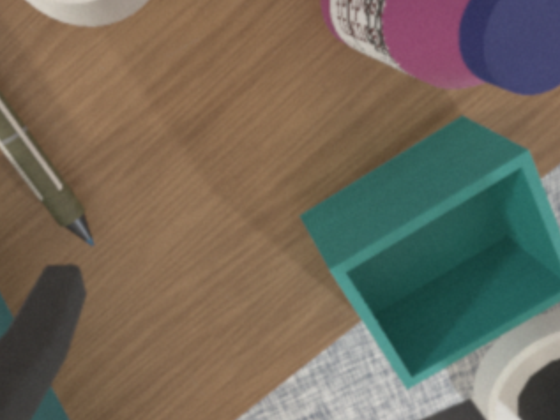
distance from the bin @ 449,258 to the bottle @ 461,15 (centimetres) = 18.6
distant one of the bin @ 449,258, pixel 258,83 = bin @ 449,258
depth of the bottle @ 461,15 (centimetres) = 15.5
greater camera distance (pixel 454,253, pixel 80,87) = pixel 454,253
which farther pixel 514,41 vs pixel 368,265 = pixel 368,265
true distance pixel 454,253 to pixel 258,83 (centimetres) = 14.2
